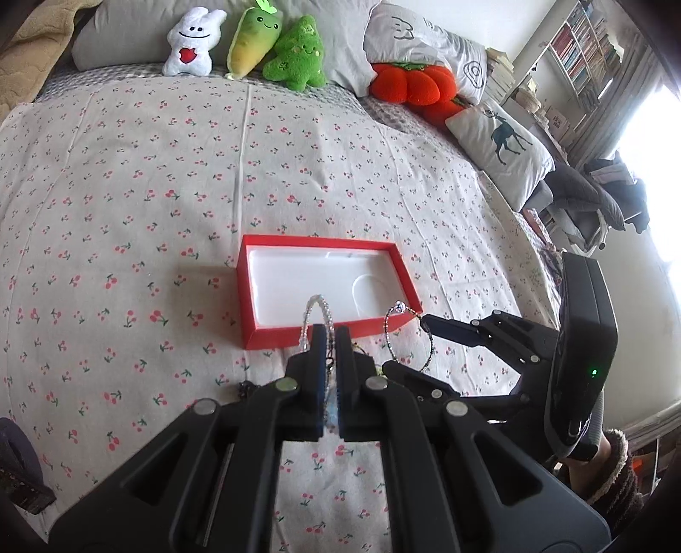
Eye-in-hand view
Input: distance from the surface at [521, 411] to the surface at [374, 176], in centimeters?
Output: approx. 43.5 cm
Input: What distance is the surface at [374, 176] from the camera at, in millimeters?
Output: approx. 458 mm
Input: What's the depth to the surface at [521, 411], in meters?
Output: approx. 0.109 m
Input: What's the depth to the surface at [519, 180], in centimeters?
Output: approx. 67.2 cm
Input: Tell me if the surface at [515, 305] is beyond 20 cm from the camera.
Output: yes
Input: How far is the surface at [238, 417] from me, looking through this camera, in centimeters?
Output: approx. 6.7 cm
